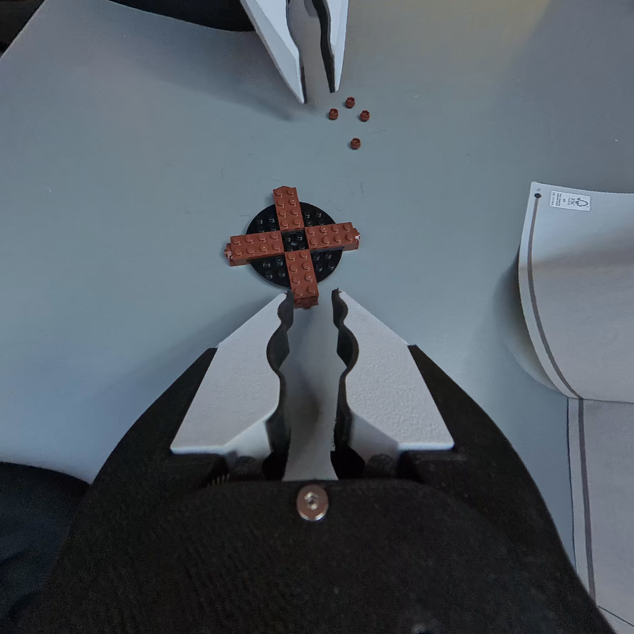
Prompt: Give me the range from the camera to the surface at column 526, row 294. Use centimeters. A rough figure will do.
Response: approx. 17 cm

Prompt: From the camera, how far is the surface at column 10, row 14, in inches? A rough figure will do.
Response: approx. 10 in

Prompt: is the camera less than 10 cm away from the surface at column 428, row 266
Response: no

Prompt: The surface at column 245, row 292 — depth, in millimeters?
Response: approx. 169 mm

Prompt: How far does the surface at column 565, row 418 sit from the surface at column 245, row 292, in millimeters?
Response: approx. 216 mm

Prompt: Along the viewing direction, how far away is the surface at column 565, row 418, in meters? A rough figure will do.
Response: approx. 0.17 m

